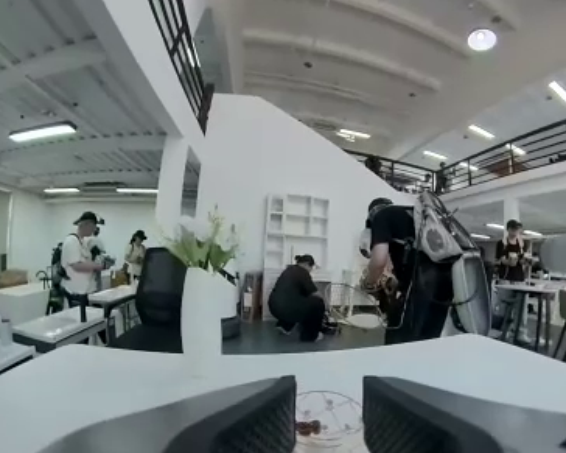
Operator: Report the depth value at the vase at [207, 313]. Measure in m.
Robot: Estimated at 0.42 metres.
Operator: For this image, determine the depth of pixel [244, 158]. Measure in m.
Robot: Roughly 4.08 metres from the viewpoint.
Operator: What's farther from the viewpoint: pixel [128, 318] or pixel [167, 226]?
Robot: Pixel [167, 226] is farther.
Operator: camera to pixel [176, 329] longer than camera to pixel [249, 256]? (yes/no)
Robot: no
